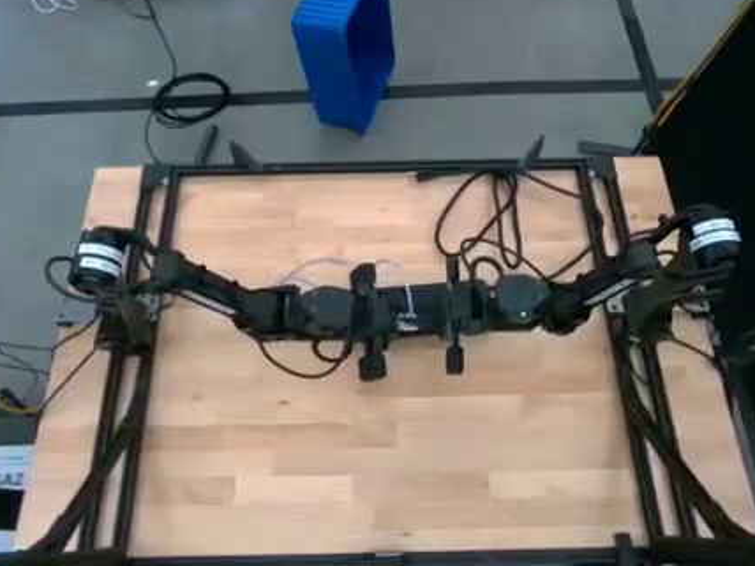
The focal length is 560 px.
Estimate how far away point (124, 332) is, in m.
0.893
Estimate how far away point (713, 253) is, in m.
0.677
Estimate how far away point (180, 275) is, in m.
0.717
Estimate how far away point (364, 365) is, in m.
0.892
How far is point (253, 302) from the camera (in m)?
0.810
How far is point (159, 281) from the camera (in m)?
0.696
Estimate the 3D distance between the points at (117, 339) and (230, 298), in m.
0.266
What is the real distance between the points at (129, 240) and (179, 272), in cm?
8.2
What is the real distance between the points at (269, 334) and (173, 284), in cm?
17.4
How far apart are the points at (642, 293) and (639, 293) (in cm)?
1.0
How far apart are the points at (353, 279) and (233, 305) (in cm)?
23.3
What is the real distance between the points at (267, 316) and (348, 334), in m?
0.135
